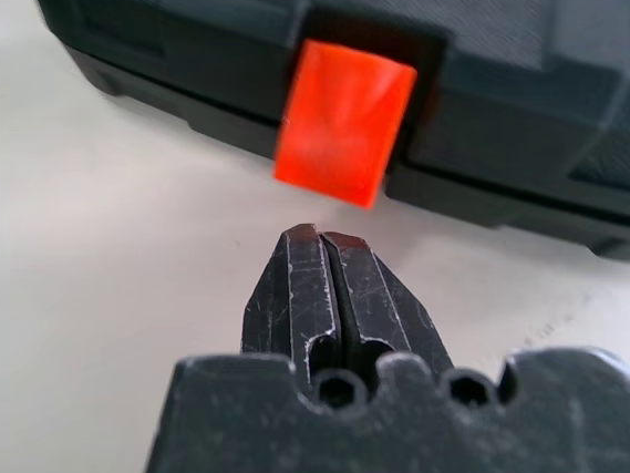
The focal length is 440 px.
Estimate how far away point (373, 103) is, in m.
0.11
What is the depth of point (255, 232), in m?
0.15
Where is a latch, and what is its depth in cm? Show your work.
Location: (344, 121)
Edges: (318, 192), (363, 50)
Apparent span = sqrt((363 - 318)**2 + (192 - 50)**2) = 149 px
Physical span ~ 3.6 cm
Distance from the camera = focal length * physical span / apparent span = 440 * 3.6 / 149 = 10.6 cm
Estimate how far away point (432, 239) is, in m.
0.15
